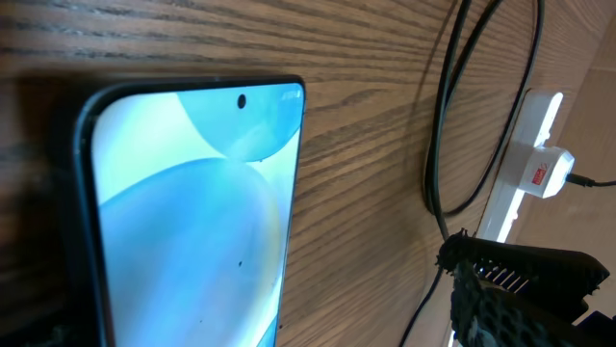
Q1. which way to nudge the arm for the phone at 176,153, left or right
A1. left

